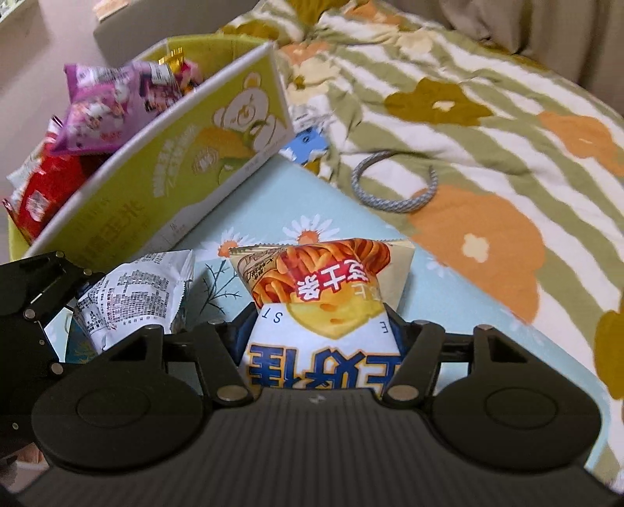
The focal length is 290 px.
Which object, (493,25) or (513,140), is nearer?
(513,140)

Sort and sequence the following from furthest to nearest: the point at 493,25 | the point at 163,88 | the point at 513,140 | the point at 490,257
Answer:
the point at 493,25, the point at 513,140, the point at 490,257, the point at 163,88

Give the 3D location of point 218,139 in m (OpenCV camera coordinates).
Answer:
(-0.084, -0.086, 0.228)

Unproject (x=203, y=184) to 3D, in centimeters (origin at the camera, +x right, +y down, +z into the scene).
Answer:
(-10.3, -5.0, 24.7)

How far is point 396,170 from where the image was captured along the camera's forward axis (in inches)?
19.91

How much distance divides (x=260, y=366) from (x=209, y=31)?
1.384m

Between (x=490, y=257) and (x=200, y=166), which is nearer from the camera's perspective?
(x=200, y=166)

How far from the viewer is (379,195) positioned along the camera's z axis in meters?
0.479

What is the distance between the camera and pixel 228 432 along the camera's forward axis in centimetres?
4.4

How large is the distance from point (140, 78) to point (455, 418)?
257mm

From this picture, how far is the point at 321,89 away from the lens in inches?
25.95

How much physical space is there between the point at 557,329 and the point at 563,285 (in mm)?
76

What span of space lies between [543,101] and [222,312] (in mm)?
862

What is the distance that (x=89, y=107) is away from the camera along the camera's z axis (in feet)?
0.460

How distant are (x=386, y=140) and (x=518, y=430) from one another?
558mm

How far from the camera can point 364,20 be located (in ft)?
2.606

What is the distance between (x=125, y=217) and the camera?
19.4 centimetres

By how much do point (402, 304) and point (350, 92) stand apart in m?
0.589

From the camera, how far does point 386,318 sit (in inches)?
4.20

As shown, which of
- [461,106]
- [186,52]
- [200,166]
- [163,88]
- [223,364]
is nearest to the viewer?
[223,364]

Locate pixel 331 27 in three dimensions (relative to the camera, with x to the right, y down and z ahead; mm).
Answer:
(54, -751, 822)

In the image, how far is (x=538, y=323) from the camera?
1.029 ft

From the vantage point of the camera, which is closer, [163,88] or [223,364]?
[223,364]
